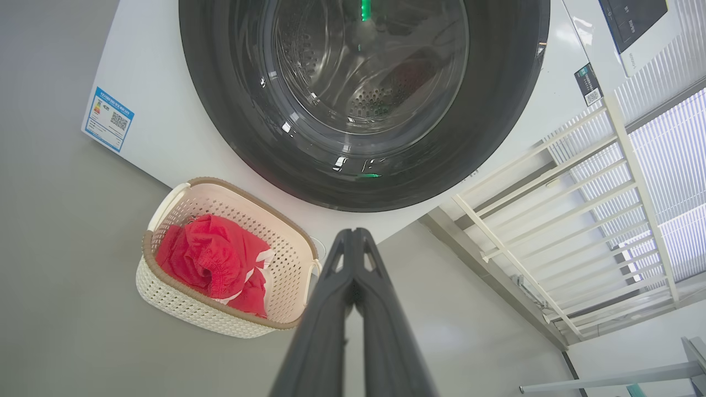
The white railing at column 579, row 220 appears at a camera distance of 160.9 centimetres.
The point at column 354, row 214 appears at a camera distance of 55.6 centimetres.
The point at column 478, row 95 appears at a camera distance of 37.8 centimetres.
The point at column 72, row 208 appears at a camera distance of 40.9 centimetres.
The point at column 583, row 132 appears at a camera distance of 135.1 centimetres.
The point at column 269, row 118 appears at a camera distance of 42.9 centimetres.
